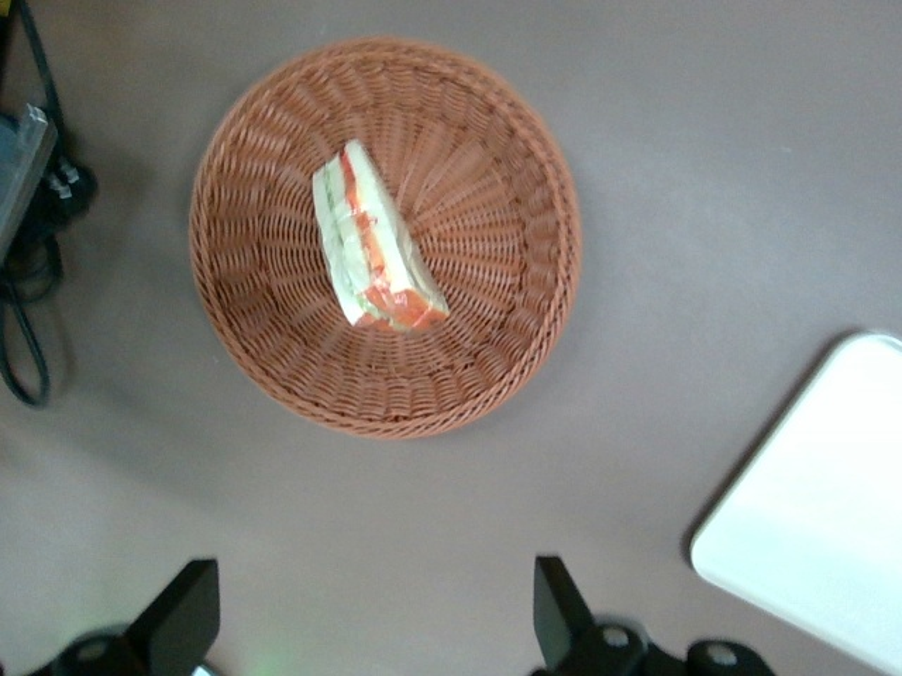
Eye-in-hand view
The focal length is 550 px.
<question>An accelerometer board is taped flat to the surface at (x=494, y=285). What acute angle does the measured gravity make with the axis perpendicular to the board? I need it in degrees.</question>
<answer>3</answer>
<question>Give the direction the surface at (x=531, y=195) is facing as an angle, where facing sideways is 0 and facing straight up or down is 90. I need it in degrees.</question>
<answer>28</answer>
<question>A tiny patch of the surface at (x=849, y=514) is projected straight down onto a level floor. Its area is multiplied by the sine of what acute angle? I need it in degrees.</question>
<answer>89</answer>
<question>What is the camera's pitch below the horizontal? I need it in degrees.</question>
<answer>76</answer>
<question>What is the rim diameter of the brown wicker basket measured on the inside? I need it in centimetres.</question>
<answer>27.4</answer>
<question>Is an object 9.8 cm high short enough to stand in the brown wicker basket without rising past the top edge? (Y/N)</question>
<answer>N</answer>
